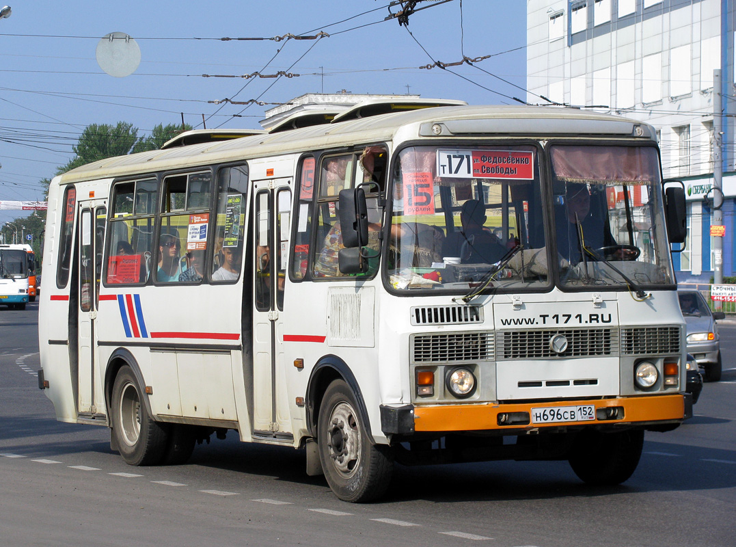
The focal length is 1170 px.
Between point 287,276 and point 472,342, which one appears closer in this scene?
point 472,342

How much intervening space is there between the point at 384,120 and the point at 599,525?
3.31 metres

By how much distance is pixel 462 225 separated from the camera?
820cm

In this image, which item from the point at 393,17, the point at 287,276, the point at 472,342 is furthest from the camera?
the point at 393,17

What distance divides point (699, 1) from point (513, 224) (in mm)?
45119

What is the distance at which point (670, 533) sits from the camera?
24.0 ft

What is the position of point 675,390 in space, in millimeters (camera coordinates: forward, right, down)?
(8531, 2240, 849)

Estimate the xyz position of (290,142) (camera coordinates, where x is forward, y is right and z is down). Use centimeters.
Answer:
(966, -64, -108)

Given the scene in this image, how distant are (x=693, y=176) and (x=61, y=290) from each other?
42647mm

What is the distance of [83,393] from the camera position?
12539 millimetres

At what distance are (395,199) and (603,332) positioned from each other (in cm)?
176

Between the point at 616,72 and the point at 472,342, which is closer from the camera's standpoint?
the point at 472,342

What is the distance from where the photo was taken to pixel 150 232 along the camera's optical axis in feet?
37.7

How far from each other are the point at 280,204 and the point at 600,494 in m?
3.45

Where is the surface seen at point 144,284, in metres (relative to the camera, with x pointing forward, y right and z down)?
(11.40, -2.17, 0.11)

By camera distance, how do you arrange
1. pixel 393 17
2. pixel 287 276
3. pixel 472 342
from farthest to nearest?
pixel 393 17 > pixel 287 276 > pixel 472 342

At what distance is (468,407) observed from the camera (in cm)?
796

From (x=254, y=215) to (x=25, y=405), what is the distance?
857cm

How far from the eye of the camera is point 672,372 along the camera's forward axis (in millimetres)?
8555

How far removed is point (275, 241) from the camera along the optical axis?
9711mm

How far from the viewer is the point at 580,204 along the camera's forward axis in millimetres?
8492

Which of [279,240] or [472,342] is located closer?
[472,342]

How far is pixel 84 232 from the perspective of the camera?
41.9ft
